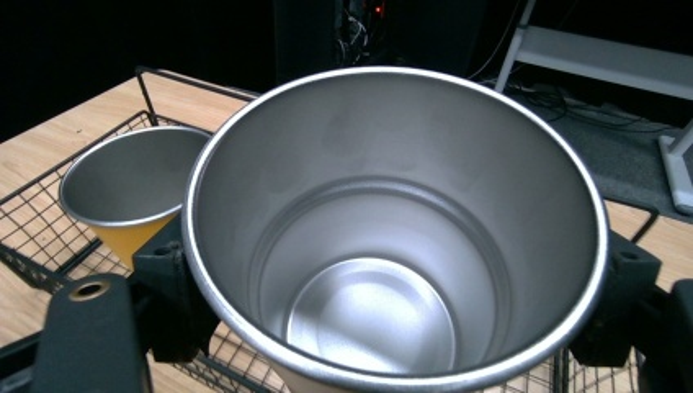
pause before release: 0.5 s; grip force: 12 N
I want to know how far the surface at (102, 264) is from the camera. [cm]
Its depth is about 28.3 cm.

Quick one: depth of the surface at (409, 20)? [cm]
Depth: 167.6 cm.

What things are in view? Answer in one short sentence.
There are metal cups, a black wire basket, a wooden table, black gripper fingers, cables and a grey metal frame.

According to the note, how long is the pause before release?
The pause before release is 0.5 s.

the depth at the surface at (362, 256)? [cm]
Around 11.7 cm.

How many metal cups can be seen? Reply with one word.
Two

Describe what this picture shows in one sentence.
A black gripper holds a metal cup above a wire basket on a wooden table, with a yellow cup sitting to the left.

